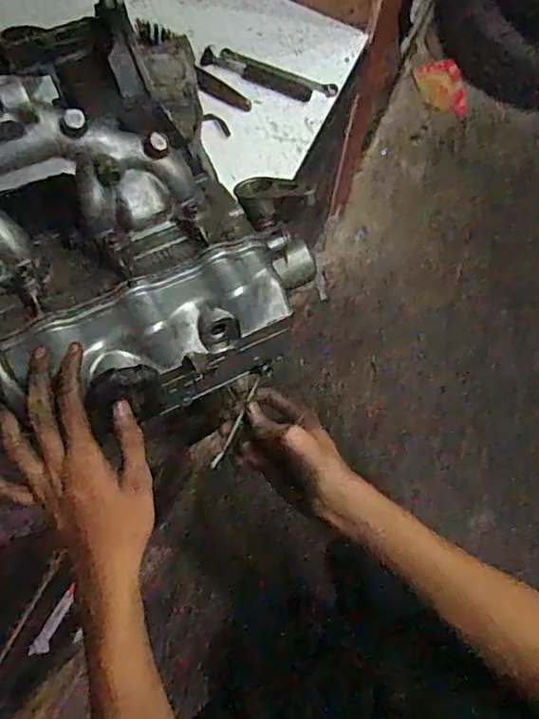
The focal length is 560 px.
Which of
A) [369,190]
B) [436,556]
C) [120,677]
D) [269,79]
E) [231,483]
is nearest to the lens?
[120,677]

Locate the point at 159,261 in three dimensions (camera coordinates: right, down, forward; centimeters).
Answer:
(-9.1, -8.1, 46.4)

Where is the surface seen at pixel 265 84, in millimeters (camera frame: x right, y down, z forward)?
(-6, -409, 835)

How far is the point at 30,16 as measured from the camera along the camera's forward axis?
828 millimetres

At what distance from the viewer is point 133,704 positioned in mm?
373

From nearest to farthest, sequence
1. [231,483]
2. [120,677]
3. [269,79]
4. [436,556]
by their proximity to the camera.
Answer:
[120,677], [436,556], [231,483], [269,79]

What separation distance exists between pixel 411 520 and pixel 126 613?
23.5 cm

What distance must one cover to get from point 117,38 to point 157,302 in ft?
0.946

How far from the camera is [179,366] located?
451mm

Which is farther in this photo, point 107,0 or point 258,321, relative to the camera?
point 107,0

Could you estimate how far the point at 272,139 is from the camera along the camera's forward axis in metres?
0.813

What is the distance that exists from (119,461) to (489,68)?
168.8 cm

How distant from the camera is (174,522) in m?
0.475

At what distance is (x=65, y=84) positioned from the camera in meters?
0.558

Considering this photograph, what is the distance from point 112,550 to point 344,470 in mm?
202

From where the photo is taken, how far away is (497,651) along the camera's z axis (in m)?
0.417

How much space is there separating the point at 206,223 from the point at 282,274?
0.088 metres

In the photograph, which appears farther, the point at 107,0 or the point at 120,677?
the point at 107,0

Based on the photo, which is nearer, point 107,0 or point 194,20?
point 107,0

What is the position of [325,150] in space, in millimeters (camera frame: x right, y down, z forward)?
(114, -429, 1149)

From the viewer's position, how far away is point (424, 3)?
1419 millimetres

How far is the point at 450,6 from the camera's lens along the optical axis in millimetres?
1557

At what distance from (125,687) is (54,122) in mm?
403
